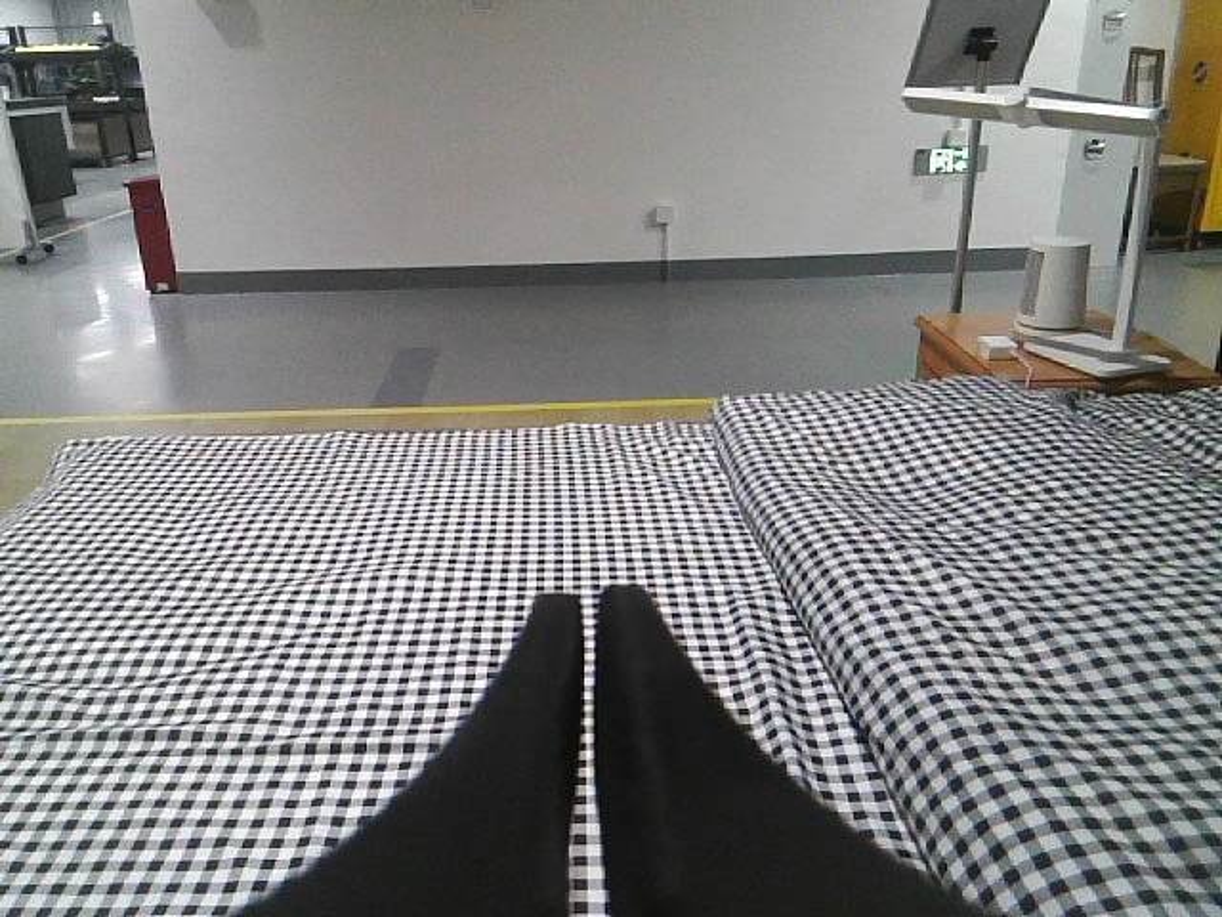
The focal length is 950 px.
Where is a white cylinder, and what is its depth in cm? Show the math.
Position in the image: (1058, 258)
Opposite edges: (1049, 328), (1058, 235)
Size in the image = √((1058 - 1049)² + (328 - 235)²) = 93 px
True size ≈ 17.7 cm
Distance from the camera = focal length × true size / size in the image = 950 × 17.7 / 93 = 180.8 cm
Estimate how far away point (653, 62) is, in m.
4.130
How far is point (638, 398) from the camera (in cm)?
299.3
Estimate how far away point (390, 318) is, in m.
3.977
